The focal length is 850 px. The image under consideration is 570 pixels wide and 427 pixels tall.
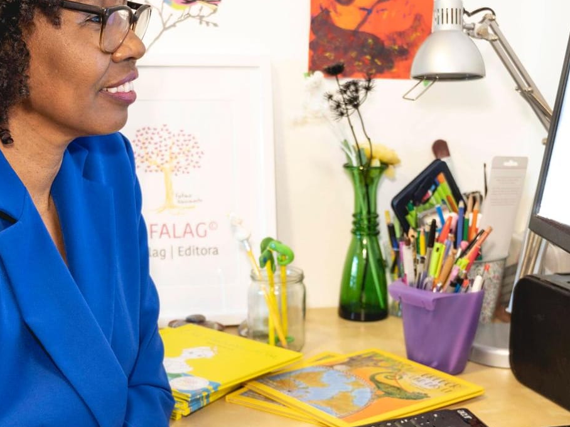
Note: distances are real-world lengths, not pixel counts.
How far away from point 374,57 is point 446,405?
71cm

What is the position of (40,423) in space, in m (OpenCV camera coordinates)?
(-0.24, 0.21, 0.88)

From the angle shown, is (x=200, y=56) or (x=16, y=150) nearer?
(x=16, y=150)

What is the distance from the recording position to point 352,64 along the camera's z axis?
1.57 metres

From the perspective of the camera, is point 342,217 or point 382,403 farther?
point 342,217

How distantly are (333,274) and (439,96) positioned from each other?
0.40 meters

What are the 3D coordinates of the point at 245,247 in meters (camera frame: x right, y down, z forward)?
(-0.07, 0.06, 1.53)

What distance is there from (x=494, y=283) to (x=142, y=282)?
1.88ft

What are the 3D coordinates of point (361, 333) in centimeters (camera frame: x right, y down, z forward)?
(13, 21, 145)

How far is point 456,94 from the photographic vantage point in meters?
1.61

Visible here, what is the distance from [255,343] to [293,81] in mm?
512

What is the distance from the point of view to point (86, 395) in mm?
917

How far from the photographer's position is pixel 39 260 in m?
0.90

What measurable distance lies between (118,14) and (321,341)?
0.68 m

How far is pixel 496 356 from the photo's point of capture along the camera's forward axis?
1272mm

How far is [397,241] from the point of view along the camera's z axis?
147 centimetres

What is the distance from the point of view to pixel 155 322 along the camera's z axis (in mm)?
1176

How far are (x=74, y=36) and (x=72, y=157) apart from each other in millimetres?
186

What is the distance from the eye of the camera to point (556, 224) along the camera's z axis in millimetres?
1044

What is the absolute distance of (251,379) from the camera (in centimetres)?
120

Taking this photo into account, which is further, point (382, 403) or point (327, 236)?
point (327, 236)
